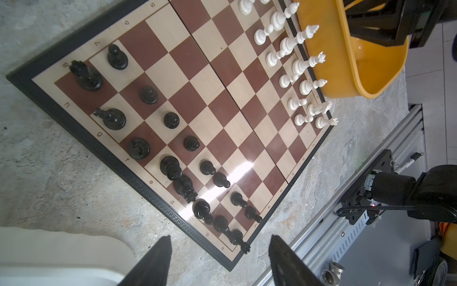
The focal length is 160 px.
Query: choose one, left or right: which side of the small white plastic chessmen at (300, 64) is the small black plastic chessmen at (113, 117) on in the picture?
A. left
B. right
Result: A
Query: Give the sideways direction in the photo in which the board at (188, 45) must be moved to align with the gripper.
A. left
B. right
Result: B
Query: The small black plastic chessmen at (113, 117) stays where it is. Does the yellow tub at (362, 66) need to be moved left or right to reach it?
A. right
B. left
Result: B
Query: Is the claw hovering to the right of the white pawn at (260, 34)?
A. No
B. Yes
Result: A
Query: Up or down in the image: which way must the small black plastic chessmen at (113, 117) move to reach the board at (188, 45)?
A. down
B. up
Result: B
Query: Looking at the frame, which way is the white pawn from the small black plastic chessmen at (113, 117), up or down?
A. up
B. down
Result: A
